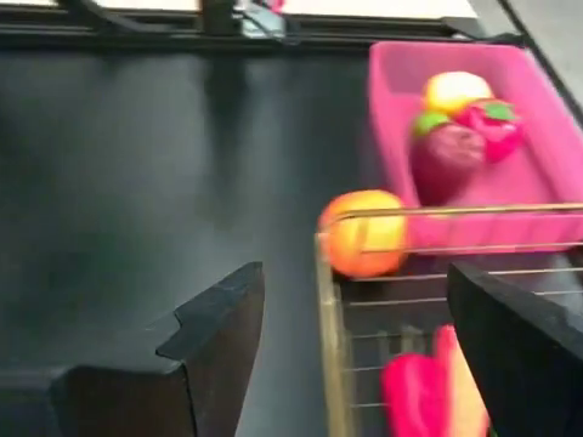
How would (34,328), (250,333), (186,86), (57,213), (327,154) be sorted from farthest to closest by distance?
(186,86), (327,154), (57,213), (34,328), (250,333)

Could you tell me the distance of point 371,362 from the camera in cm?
29.8

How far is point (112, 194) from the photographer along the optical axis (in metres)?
0.39

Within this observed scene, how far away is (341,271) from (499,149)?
8.42 inches

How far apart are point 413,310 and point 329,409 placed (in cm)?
10.5

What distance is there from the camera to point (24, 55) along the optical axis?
0.53 meters

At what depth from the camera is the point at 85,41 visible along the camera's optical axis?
0.53m

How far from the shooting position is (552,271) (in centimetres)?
34.2

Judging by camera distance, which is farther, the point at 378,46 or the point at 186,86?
the point at 186,86

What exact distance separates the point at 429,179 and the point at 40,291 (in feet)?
1.10

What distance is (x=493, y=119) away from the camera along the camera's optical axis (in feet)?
1.22

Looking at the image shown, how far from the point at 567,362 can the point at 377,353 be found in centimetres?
25.8

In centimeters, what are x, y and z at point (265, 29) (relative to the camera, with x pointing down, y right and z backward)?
(-25.1, -3.4, -52.9)

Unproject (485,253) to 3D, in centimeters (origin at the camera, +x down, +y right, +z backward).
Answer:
(3.2, 17.9, -35.0)

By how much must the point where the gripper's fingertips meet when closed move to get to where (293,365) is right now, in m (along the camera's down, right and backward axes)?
(0.093, -0.019, -0.190)

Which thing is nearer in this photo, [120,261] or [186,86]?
[120,261]

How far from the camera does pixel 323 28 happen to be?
0.56 meters

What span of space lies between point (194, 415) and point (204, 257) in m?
0.29

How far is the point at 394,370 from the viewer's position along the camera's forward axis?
0.27m

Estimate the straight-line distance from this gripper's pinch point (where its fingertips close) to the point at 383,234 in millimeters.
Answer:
190

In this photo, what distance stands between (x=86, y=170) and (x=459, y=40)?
50.5 cm

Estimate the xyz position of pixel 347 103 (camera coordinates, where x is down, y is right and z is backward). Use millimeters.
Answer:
(-141, 70, -482)

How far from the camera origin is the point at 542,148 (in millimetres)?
408

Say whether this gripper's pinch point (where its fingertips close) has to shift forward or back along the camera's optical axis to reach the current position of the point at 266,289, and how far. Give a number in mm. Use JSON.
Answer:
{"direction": "forward", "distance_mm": 227}

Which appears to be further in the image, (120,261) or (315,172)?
(315,172)

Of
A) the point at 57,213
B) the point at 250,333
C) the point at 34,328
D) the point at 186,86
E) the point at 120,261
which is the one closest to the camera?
the point at 250,333

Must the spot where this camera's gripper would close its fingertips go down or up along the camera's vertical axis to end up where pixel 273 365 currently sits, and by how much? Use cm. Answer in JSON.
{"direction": "down", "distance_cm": 9.2}
